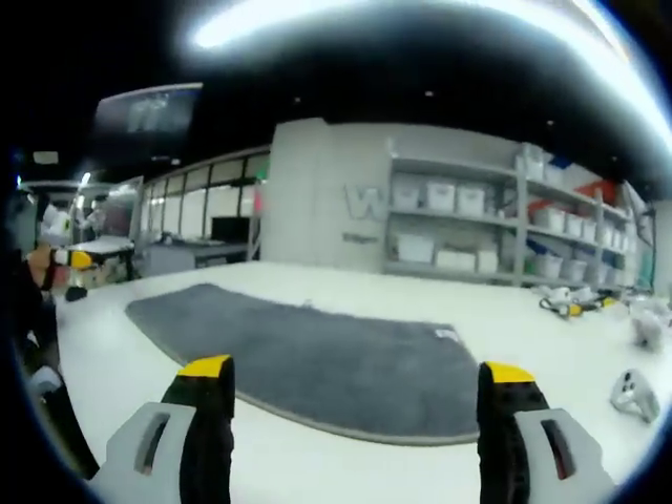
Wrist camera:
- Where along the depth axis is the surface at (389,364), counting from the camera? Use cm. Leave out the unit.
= 29.9
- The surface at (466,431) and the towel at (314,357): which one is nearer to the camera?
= surface at (466,431)
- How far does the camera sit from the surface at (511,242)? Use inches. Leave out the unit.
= 89.8
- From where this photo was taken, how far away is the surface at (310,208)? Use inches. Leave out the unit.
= 112.8
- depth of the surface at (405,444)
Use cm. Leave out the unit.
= 15.1
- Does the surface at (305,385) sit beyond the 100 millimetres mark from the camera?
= yes
